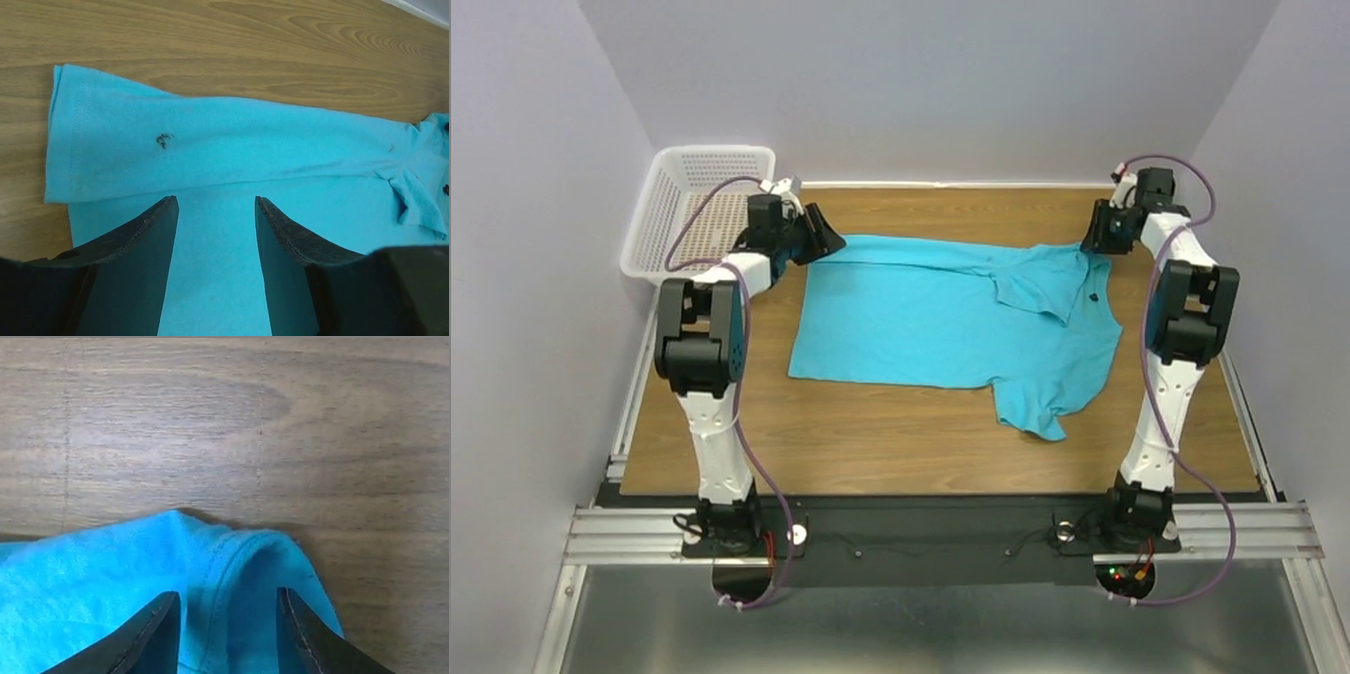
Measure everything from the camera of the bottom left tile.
Q1. How far off is the shirt at 30,595 from the hand's fingertips? Reply in plain English.
A1. The gap is 7.6 centimetres.

